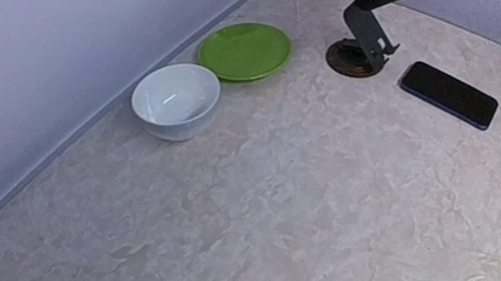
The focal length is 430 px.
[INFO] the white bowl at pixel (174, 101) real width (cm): 11.1
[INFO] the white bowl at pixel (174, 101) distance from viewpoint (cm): 59.6
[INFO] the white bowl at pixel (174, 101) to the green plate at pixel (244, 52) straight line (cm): 16.3
